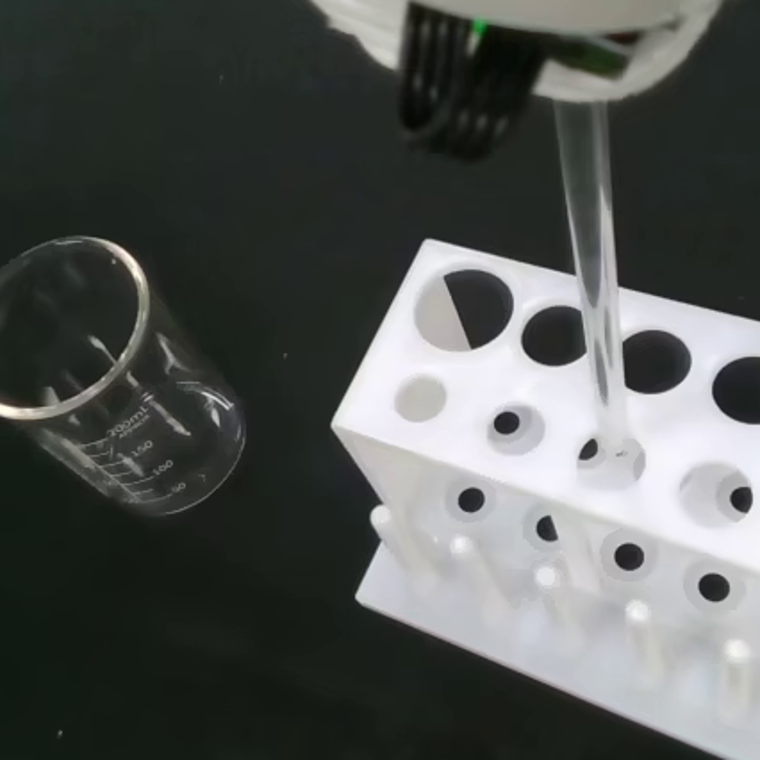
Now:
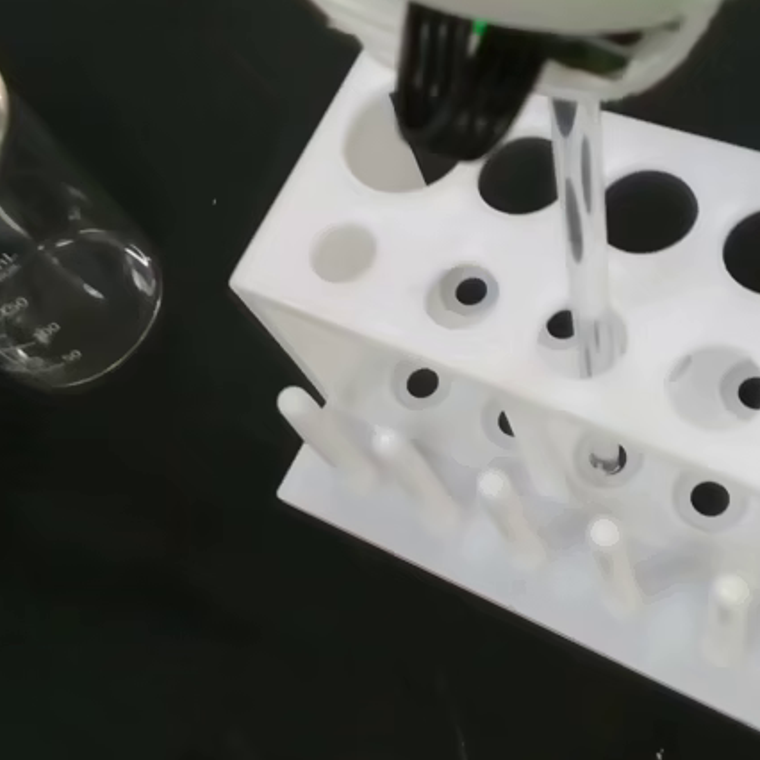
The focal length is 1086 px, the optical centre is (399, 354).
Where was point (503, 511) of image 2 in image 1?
[554, 598]
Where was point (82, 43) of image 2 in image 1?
[166, 226]
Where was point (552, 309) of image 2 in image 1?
[584, 438]
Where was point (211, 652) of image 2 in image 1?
[306, 734]
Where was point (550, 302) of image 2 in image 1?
[583, 432]
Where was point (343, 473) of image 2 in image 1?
[413, 577]
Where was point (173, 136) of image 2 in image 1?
[248, 301]
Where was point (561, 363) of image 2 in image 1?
[594, 478]
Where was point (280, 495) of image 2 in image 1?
[358, 597]
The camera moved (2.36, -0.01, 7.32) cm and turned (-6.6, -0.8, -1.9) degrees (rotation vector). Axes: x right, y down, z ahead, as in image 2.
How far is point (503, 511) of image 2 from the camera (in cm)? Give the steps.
Match in image 1: (554, 598)
Lens distortion: small
Without the rotation = (554, 598) rotated by (6.6, 0.8, 1.9) degrees = (560, 475)
Parallax in x = 560 - 503 = 57 px
Pixels from centre = 560 - 399 = 161 px
Depth = (focal length * move right - pixels from centre * move ahead) / parallax = (1086 * 2.36 - 161 * 7.32) / 57 = (2562.96 - 1178.52) / 57 = 1384.44 / 57 = 24.3 cm
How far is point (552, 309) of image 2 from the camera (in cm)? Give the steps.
Match in image 1: (584, 438)
Lens distortion: small
Without the rotation = (584, 438) rotated by (6.6, 0.8, 1.9) degrees = (598, 319)
Parallax in x = 598 - 552 = 46 px
Pixels from centre = 598 - 399 = 199 px
Depth = (focal length * move right - pixels from centre * move ahead) / parallax = (1086 * 2.36 - 199 * 7.32) / 46 = (2562.96 - 1456.68) / 46 = 1106.28 / 46 = 24.0 cm
